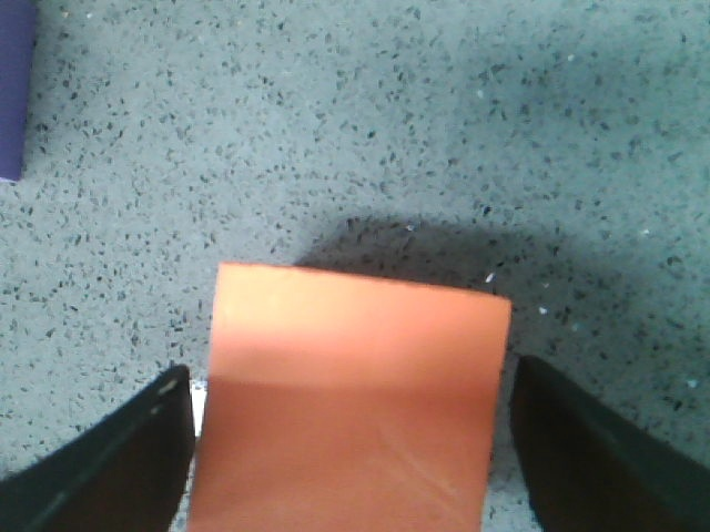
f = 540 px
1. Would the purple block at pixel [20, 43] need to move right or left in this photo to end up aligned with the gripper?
Right.
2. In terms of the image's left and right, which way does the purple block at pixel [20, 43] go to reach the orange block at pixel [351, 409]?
Right.
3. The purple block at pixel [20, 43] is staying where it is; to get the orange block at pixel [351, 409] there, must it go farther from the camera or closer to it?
Farther.
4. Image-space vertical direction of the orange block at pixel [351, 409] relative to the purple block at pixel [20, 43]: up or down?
Down.
